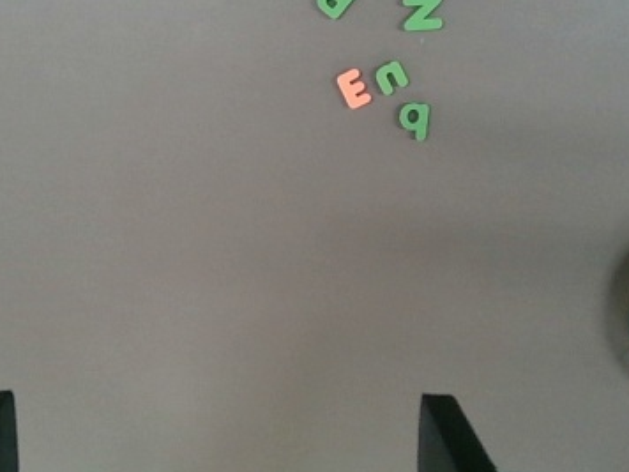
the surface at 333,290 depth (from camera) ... 66 cm
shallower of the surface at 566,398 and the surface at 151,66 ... the surface at 151,66
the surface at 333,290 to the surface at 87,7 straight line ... 34 cm
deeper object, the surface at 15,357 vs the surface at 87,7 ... the surface at 15,357
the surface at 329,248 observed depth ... 65 cm
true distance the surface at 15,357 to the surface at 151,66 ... 33 cm
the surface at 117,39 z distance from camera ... 58 cm
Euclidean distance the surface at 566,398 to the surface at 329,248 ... 27 cm
